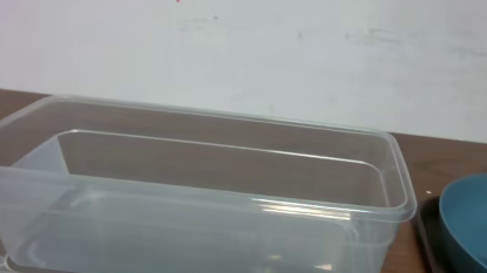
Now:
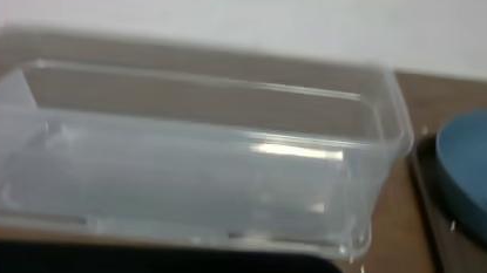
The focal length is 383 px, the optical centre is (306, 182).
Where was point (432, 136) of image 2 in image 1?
[435, 198]
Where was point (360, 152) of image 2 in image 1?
[367, 217]
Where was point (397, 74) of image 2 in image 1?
[400, 143]
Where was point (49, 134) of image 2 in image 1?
[76, 197]
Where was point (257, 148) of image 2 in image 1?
[267, 212]
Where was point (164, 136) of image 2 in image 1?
[187, 200]
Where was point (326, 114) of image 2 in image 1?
[335, 178]
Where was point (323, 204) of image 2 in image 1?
[331, 265]
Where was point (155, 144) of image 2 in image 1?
[177, 208]
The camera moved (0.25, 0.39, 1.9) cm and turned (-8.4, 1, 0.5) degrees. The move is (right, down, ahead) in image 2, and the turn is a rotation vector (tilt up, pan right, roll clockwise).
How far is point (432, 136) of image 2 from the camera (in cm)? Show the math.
Same point in image 1: (435, 198)
Lens distortion: small
Corrected for the turn = (435, 198) rotated by (8.4, -1, -0.5) degrees = (428, 141)
Disparity in y = 141 − 136 = 5 px, too small to triangulate
Depth ≈ 43.9 cm
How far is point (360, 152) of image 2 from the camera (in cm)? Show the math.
Same point in image 1: (367, 217)
Lens distortion: small
Corrected for the turn = (367, 217) rotated by (8.4, -1, -0.5) degrees = (360, 160)
Disparity in y = 160 − 152 = 8 px, too small to triangulate
Depth ≈ 22.8 cm
